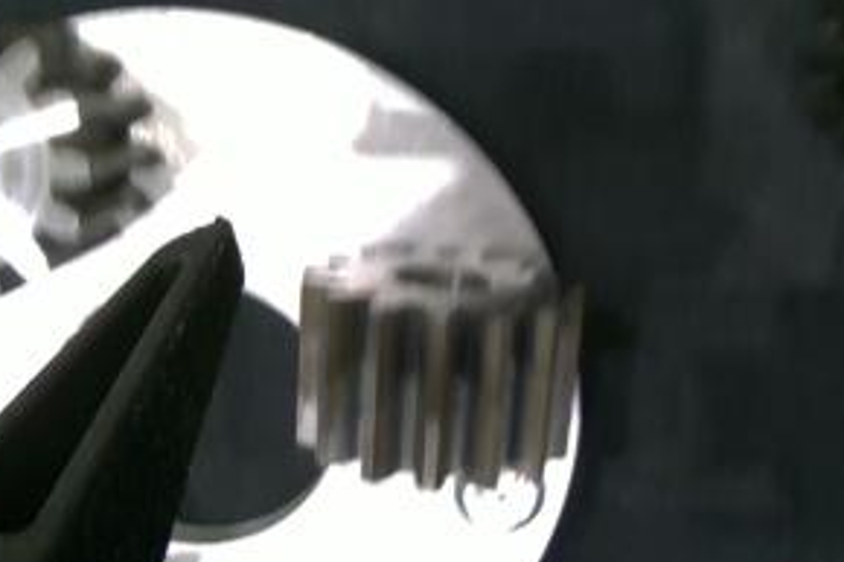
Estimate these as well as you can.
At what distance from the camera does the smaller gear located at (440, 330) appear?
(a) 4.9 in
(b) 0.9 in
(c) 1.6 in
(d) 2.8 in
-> a
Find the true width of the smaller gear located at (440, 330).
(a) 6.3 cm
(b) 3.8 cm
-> b
